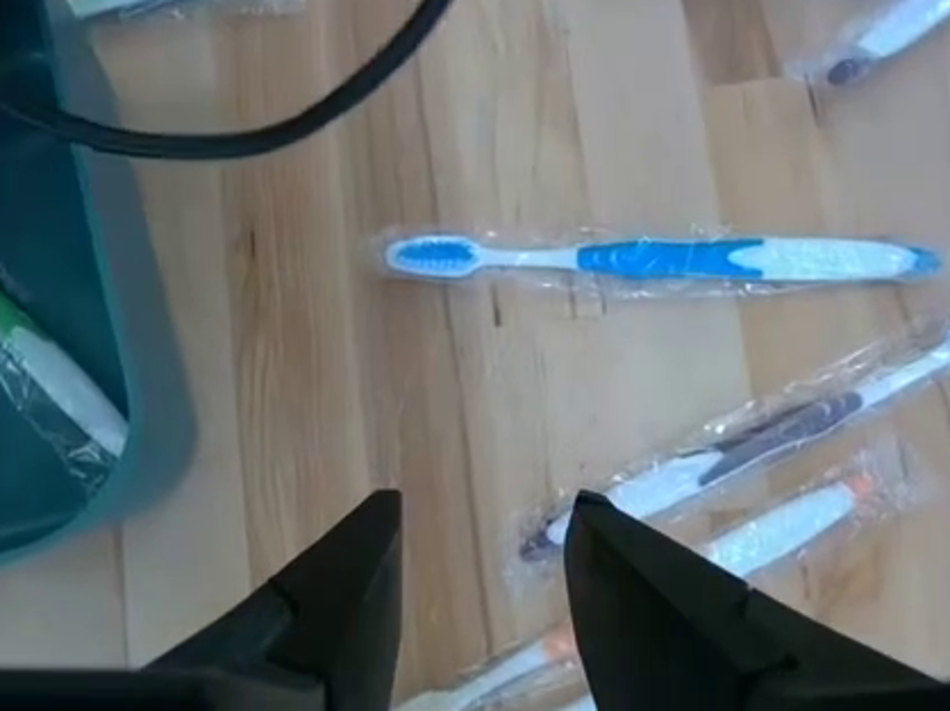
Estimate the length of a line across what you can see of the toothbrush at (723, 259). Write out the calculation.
Real size ≈ 18.7 cm
Opposite edges: (385, 256), (939, 262)
Apparent size = √((939 − 385)² + (262 − 256)²) = 554 px
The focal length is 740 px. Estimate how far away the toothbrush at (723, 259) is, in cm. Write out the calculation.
Depth = focal length × real size / apparent size = 740 × 18.7 / 554 = 25.0 cm
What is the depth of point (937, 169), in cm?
25.3
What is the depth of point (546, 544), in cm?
24.4
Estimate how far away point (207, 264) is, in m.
0.265
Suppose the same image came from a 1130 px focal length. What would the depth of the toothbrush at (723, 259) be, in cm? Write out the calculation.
Depth = focal length × real size / apparent size = 1130 × 18.7 / 554 = 38.1 cm
